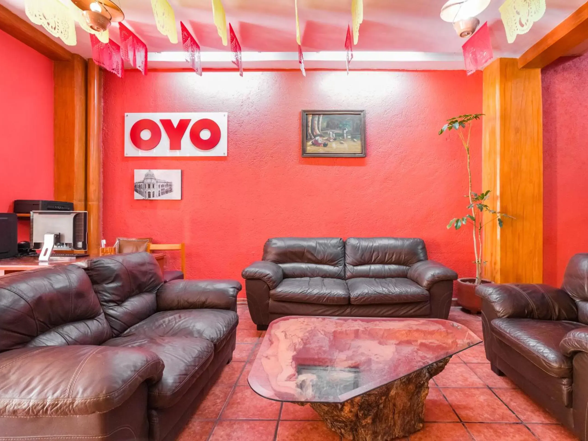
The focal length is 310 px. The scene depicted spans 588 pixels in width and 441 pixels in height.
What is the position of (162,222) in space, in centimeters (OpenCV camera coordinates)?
(-165, 2, 395)

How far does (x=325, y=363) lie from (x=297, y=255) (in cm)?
206

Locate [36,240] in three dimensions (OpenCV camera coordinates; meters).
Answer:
(-2.14, 0.17, 2.64)

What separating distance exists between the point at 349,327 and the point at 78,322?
1.55 metres

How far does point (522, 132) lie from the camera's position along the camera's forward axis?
11.3 ft

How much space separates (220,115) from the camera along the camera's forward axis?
388cm

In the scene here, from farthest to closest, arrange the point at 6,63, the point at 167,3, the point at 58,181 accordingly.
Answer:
1. the point at 58,181
2. the point at 6,63
3. the point at 167,3

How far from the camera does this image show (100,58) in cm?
290

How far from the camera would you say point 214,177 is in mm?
3906

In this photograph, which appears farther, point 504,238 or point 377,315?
point 504,238

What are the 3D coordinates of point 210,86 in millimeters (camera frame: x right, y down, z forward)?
(-1034, -1679, 3901)

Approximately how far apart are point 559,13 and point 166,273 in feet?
15.0

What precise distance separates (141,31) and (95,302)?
2.85m

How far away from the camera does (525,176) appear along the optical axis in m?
3.45

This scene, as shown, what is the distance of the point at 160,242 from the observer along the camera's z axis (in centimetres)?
395

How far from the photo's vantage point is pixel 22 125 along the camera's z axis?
10.9 ft

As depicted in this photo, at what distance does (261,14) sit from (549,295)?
132 inches

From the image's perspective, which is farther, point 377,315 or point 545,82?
point 545,82

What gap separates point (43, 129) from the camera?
3574 mm

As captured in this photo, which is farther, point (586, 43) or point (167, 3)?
point (586, 43)

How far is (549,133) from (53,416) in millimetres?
4859

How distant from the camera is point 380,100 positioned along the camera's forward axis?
150 inches

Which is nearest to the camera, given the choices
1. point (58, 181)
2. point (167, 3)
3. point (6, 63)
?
point (167, 3)
